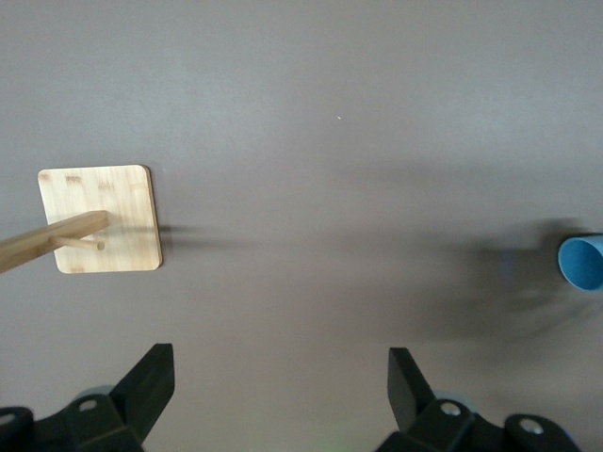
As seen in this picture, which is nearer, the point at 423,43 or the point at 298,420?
the point at 423,43

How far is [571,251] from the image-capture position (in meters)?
0.537

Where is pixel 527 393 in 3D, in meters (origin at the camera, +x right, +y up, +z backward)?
(0.384, -0.282, -0.624)

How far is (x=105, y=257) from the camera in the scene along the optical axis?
1.829 ft

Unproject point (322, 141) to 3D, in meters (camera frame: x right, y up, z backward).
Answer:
(0.026, 0.127, -0.526)

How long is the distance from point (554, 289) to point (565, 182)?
0.172 meters

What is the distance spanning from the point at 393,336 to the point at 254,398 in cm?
26.2

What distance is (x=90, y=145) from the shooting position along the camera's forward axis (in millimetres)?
528

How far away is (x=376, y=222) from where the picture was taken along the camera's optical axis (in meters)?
0.554

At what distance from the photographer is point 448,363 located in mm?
611

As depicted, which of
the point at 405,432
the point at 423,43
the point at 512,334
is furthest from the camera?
the point at 512,334

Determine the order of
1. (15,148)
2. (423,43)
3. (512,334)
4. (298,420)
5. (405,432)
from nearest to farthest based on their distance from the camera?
(405,432) → (423,43) → (15,148) → (512,334) → (298,420)

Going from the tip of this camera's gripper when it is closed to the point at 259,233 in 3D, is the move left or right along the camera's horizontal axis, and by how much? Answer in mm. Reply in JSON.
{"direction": "left", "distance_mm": 58}

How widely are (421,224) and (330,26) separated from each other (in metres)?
0.309

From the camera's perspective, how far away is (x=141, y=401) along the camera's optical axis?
0.403 ft

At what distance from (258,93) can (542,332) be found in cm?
58.8

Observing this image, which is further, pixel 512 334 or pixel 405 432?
pixel 512 334

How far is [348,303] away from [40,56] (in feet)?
1.869

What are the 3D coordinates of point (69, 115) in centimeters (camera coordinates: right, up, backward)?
(-33.7, 16.4, -51.8)

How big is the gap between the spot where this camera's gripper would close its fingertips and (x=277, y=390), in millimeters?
509

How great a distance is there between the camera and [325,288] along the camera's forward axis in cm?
58.0

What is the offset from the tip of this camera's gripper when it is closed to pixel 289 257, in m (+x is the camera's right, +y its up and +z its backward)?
(-0.012, 0.020, -0.404)

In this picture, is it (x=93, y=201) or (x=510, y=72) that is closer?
(x=510, y=72)

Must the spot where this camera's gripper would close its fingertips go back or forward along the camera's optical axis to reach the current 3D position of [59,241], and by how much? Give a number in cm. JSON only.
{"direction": "forward", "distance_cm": 25.6}

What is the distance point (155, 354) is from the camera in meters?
0.136

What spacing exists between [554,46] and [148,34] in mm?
553

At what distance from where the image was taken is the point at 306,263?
57.0 cm
